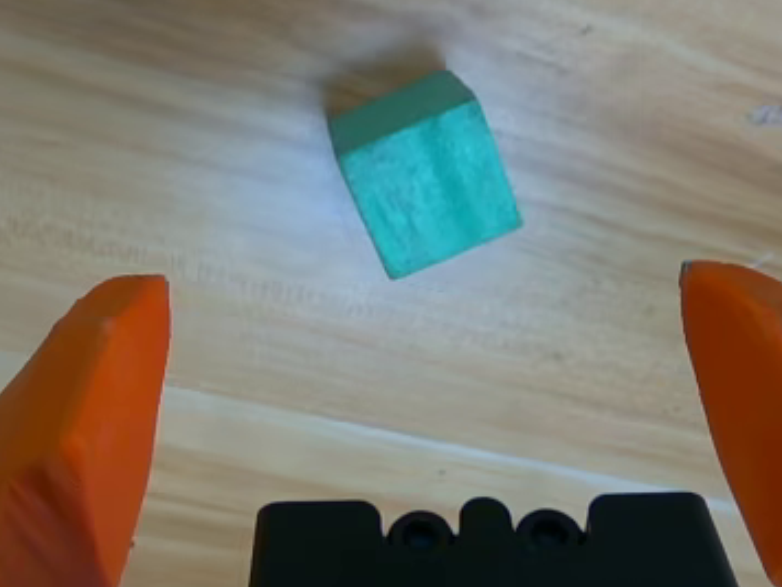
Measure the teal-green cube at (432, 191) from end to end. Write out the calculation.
True size ~ 5.0 cm
Edges: (391, 94), (459, 252)
Size in pixels = sqrt((459 - 391)**2 + (252 - 94)**2) = 172 px
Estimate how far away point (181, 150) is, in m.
0.264
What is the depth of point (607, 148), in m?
0.278
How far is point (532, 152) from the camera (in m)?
0.276
